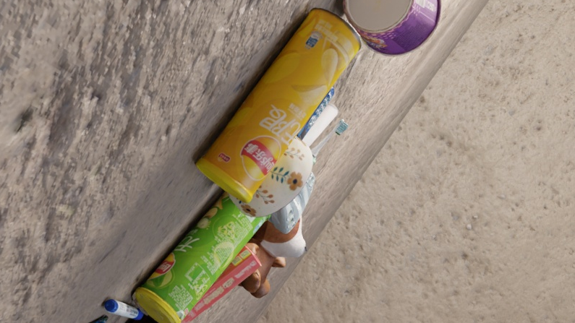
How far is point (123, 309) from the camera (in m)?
0.806
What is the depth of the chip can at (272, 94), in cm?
71.7
